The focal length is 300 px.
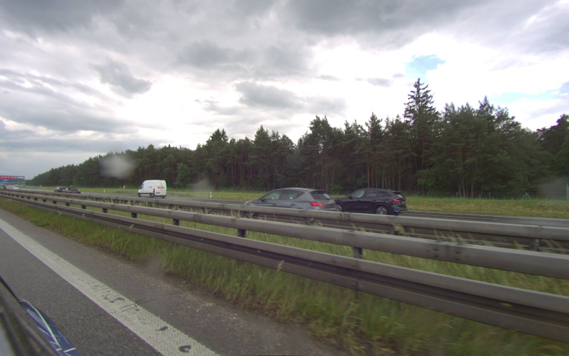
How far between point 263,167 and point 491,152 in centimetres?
4071

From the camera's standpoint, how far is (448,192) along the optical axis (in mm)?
42709

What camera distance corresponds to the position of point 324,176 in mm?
56488

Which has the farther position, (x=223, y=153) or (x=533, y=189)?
(x=223, y=153)

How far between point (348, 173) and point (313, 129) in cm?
1096

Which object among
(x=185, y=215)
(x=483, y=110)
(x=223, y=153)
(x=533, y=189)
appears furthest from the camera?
(x=223, y=153)

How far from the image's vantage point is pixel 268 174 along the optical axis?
2572 inches

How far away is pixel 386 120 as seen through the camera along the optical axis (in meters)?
51.6

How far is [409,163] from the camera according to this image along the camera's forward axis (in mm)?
49712

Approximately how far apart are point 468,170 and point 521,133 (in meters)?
8.17

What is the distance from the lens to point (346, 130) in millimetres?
52126

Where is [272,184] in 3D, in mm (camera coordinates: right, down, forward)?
(-2040, 1841, 76172)

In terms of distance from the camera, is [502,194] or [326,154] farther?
[326,154]

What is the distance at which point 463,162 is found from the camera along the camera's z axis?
129 feet

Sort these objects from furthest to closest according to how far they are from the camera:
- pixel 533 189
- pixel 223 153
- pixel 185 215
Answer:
pixel 223 153 → pixel 533 189 → pixel 185 215

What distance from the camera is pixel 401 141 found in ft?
152

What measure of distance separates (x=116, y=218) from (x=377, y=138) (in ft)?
155

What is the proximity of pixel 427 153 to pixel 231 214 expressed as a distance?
43.2 m

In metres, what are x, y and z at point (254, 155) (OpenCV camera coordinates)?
(-5.78, -4.77, 67.48)

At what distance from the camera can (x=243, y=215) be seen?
329 inches

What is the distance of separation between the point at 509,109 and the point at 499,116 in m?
3.12

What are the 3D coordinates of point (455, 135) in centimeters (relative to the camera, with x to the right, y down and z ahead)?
(2304, -535, 3879)

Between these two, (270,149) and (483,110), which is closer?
(483,110)
